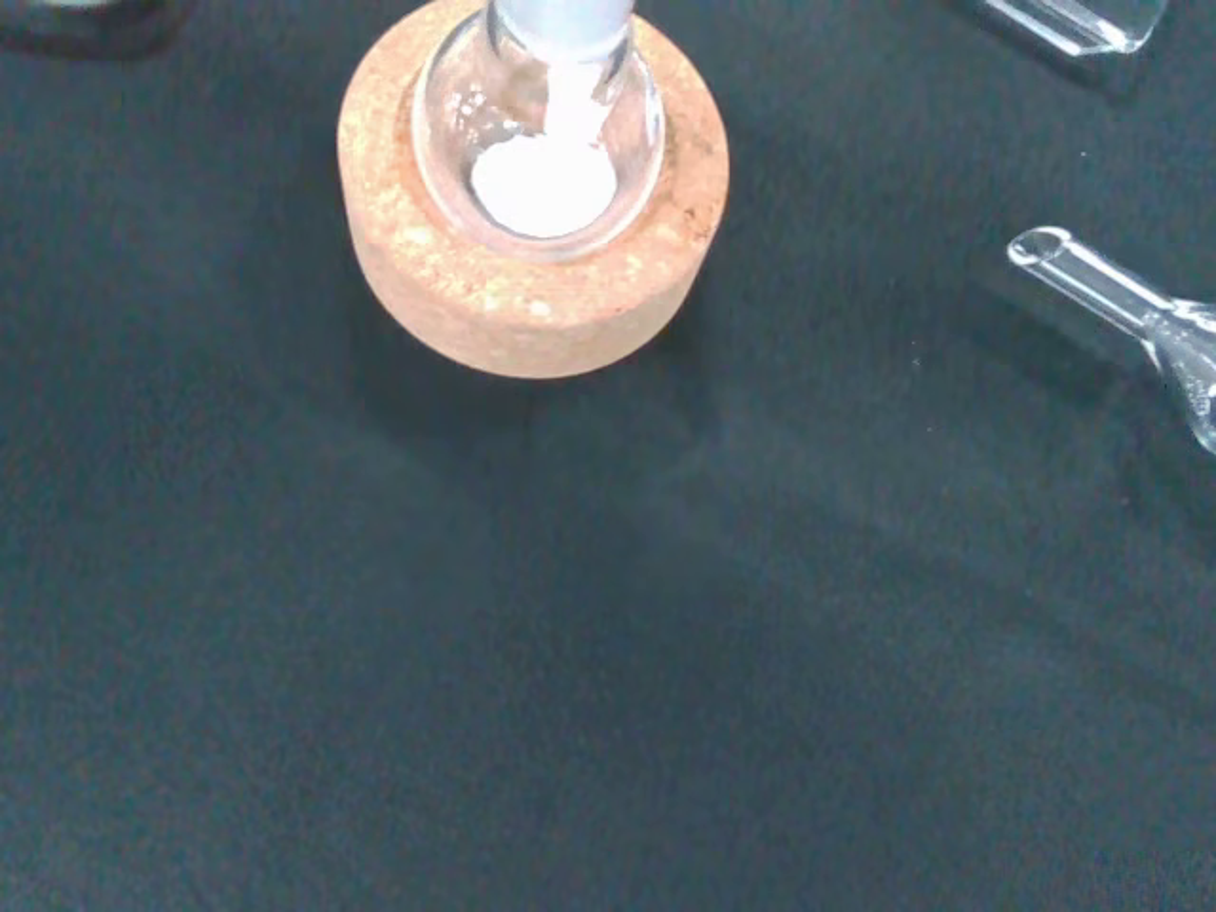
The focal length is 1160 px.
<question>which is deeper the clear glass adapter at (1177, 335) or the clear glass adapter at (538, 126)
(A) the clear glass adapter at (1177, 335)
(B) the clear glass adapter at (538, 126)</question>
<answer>(A) the clear glass adapter at (1177, 335)</answer>
